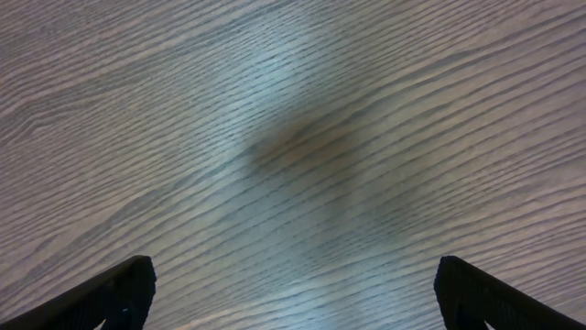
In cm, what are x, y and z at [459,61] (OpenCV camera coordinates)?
(12.1, -7.3, 21.2)

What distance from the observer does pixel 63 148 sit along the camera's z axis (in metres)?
0.231

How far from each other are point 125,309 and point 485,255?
265 mm

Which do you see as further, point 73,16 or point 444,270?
point 73,16

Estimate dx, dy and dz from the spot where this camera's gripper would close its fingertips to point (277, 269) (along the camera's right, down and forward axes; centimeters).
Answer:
(-1.0, 5.4, 15.4)

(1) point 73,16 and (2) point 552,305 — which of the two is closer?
(1) point 73,16

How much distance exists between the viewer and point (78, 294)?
0.066 meters

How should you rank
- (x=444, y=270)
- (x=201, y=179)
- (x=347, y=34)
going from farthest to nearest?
(x=201, y=179) > (x=347, y=34) > (x=444, y=270)

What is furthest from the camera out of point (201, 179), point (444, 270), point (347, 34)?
point (201, 179)

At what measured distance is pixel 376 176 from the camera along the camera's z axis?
0.756 ft

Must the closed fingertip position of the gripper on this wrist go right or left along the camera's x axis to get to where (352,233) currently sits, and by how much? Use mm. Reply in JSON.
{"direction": "right", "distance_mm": 50}

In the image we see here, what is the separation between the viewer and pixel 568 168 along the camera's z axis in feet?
0.743

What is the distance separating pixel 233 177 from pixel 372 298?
6.16 inches

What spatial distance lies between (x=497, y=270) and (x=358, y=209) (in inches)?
5.14

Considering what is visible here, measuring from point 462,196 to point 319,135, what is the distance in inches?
4.88

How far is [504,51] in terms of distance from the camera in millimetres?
210

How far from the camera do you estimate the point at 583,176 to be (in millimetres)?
228

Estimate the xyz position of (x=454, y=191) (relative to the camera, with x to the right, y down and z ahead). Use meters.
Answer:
(0.129, 0.021, 0.232)

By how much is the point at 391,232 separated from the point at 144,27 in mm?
243

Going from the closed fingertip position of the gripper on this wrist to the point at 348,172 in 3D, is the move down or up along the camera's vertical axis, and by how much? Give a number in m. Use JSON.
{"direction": "up", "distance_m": 0.028}

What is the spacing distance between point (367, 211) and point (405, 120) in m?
0.076

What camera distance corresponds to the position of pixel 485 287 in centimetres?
7.1

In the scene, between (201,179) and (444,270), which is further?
(201,179)

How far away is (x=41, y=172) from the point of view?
0.774 feet

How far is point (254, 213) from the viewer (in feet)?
0.784

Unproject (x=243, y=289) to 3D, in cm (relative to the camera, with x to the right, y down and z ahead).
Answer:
(-4.0, 10.7, 25.3)

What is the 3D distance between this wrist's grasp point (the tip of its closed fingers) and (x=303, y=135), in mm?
143
